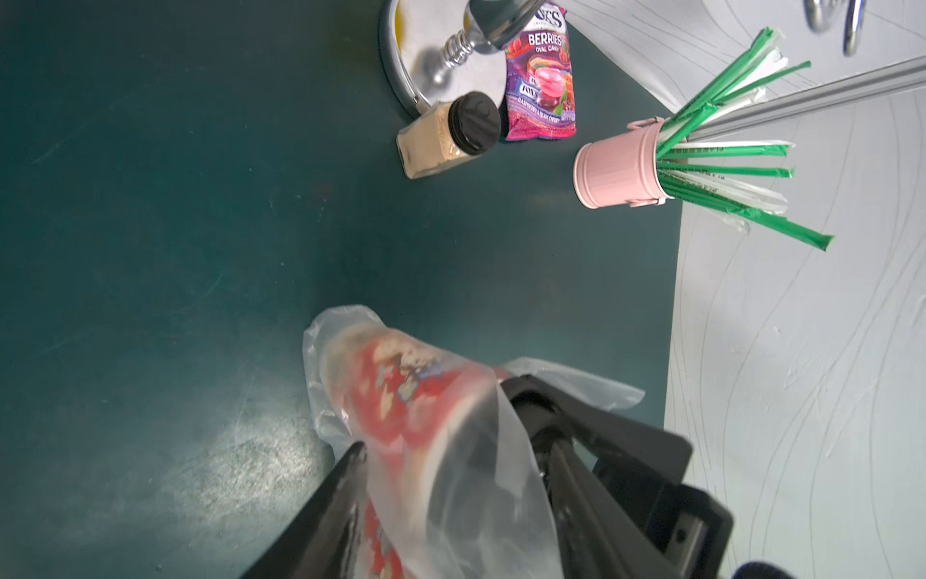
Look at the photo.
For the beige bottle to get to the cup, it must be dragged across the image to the right.
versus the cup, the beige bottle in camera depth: closer
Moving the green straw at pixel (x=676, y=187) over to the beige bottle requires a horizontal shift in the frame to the left.
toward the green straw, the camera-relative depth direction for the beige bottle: farther
